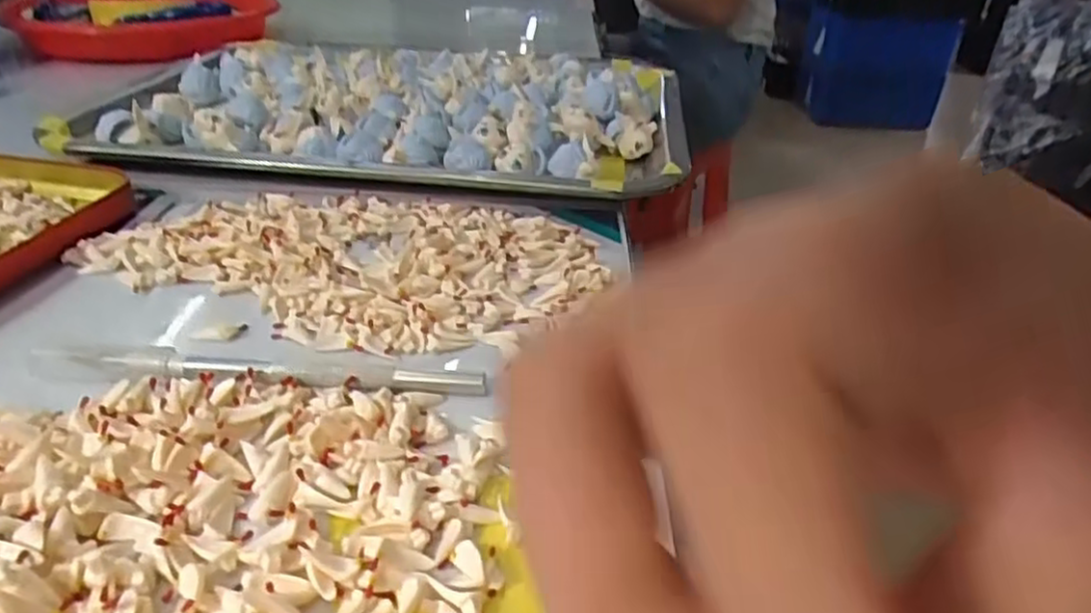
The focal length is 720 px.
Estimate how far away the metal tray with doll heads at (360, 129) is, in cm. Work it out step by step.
Edge pixels: (32, 133), (691, 166)
Real size ≈ 42.0 cm
Size in the image = sqrt((691 - 32)^2 + (166 - 133)^2) = 660 px
Depth = focal length * real size / size in the image = 720 * 42.0 / 660 = 45.8 cm
